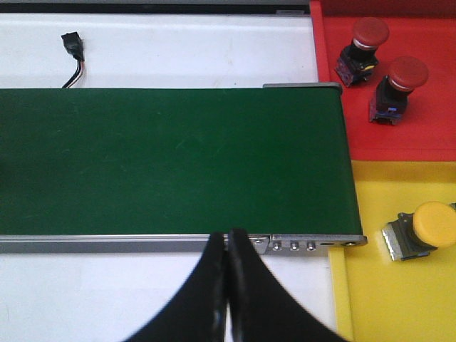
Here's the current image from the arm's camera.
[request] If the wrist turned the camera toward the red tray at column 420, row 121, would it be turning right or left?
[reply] right
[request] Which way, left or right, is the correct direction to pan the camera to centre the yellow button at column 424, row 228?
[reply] right
